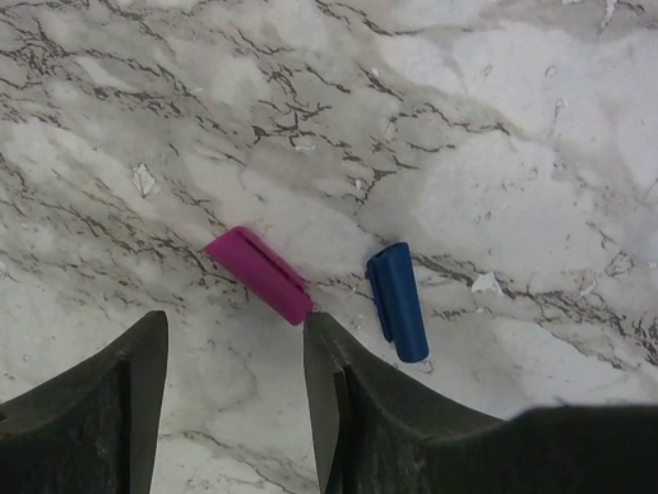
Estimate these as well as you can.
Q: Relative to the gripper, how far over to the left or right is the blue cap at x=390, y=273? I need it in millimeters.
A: right 50mm
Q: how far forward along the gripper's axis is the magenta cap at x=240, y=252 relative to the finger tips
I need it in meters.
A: 0.028m
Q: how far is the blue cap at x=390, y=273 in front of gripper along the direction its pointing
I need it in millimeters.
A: 19mm
